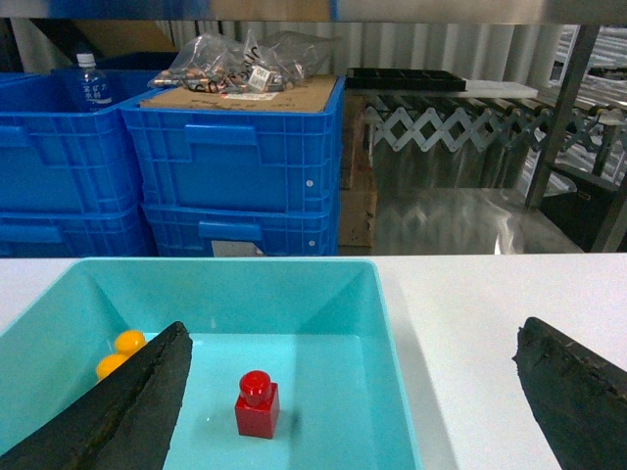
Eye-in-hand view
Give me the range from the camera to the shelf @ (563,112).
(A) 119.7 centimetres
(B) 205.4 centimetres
A
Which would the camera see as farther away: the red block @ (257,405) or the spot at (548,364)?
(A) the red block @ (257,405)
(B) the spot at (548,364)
A
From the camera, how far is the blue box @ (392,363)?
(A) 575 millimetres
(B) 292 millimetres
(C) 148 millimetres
B
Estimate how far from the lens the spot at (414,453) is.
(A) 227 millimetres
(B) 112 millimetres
A
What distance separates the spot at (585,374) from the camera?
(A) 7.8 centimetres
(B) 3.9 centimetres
A
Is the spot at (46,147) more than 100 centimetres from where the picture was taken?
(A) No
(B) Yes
A
